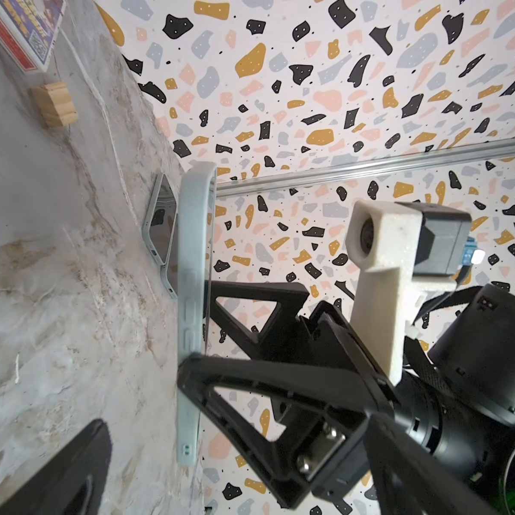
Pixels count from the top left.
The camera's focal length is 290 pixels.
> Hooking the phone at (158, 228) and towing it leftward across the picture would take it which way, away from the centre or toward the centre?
away from the centre
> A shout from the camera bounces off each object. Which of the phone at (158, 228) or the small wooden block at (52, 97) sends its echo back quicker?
the small wooden block
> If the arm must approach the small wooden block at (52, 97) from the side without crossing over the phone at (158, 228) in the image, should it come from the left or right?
left
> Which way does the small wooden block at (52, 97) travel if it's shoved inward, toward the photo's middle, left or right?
right
